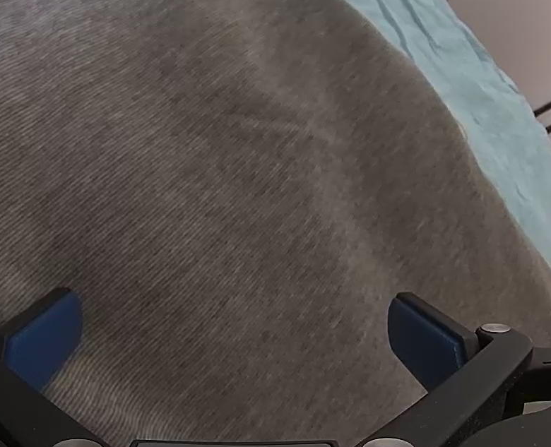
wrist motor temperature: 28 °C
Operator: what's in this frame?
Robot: A gripper with blue finger pads is over a grey-brown, finely ribbed fabric, with light blue cloth showing at the upper right.
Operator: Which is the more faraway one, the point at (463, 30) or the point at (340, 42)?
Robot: My answer is the point at (463, 30).
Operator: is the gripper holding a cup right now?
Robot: No, no cup in view.
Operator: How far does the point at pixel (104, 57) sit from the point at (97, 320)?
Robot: Estimated: 88 mm.
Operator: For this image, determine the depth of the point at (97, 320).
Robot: The camera is 150 mm from the point at (97, 320).
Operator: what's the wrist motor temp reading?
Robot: The wrist motor is at 28 °C.
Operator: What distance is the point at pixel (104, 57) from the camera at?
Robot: That's 169 mm.
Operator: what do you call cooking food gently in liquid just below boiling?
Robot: Simmering
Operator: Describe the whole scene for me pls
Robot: A large piece of grey-brown fabric with fine ribbing fills most of the view, with a few soft folds in it. A crinkled light blue cloth shows along the upper right, with a plain pale surface beyond it. Two black gripper fingers with dark blue pads come in from the bottom corners.
